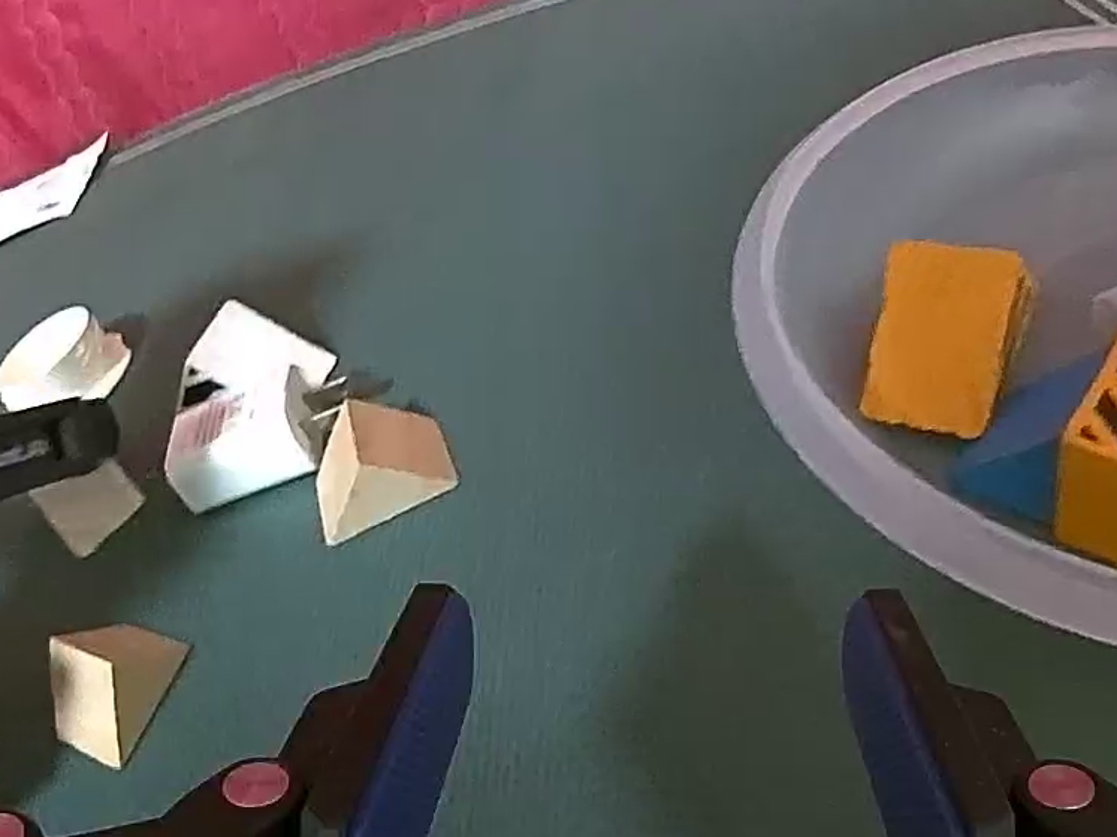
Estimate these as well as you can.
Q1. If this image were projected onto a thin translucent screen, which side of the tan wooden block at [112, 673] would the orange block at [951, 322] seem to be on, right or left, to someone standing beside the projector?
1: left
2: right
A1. 2

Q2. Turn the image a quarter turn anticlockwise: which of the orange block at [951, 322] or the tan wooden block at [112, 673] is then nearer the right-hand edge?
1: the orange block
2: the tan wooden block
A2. 2

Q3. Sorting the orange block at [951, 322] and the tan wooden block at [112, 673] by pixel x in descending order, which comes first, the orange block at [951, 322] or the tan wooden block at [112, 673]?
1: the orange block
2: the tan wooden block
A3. 1

